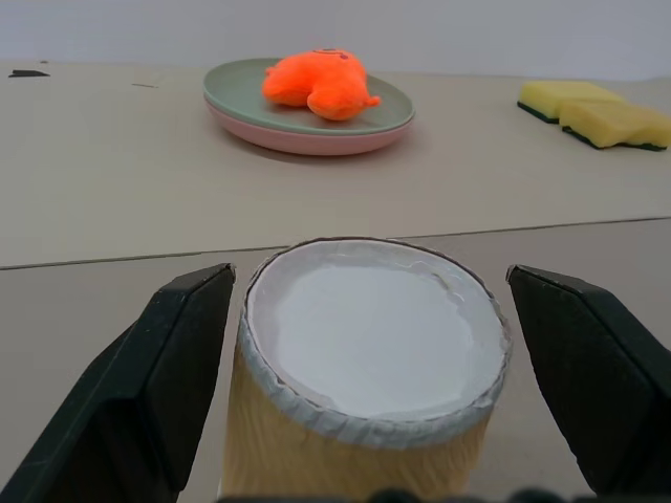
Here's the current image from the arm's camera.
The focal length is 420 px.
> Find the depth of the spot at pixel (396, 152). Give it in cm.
35.9 cm
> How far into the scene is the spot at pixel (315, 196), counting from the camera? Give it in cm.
28.4 cm
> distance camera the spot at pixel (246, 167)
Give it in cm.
30.9 cm
